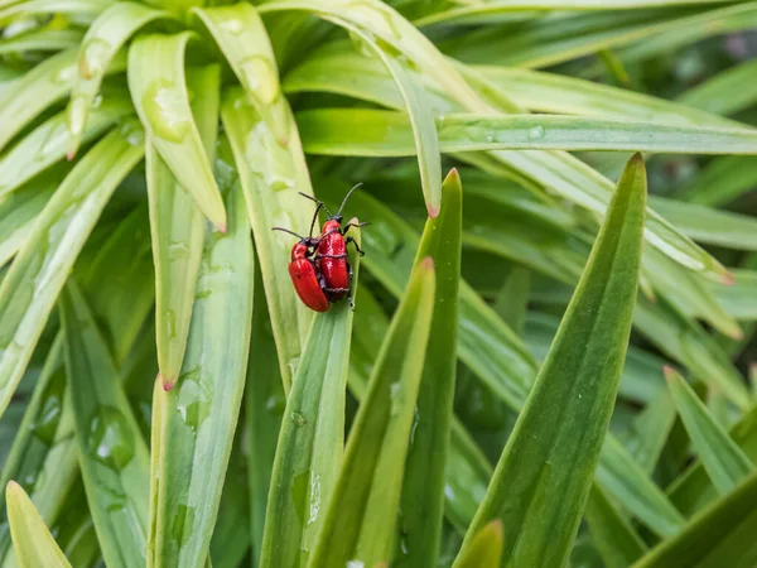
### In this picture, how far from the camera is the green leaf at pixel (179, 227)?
7.7 cm

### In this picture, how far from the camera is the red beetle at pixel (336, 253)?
8.5 cm

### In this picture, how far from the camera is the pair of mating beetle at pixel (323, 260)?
8.0 cm

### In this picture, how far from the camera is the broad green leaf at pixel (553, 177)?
8.4 cm

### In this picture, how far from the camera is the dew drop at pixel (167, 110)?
8.0 cm

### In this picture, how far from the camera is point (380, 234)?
9.7 cm

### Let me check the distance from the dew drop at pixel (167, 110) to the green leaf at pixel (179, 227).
1.2 cm

